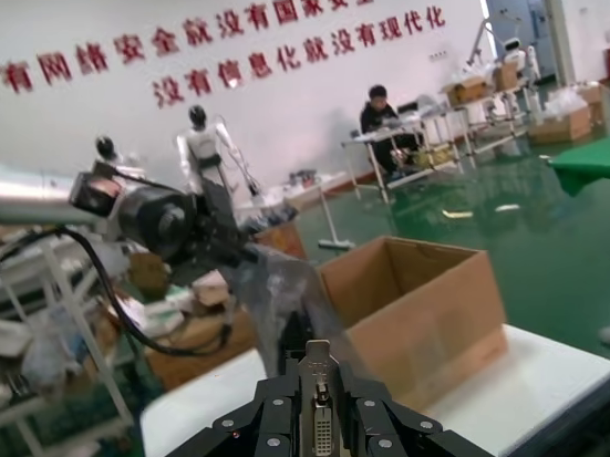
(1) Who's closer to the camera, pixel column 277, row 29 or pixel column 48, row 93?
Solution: pixel column 48, row 93
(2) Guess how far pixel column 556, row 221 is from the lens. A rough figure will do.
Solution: about 9 ft
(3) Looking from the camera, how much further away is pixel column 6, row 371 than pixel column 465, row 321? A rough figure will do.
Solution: about 4 ft
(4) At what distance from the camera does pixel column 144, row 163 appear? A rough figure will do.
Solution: about 15 ft
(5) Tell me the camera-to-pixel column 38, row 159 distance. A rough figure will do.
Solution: about 14 ft
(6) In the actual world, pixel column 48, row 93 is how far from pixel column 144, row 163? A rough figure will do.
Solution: about 4 ft
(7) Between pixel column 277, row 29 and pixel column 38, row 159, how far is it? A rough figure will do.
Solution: about 10 ft
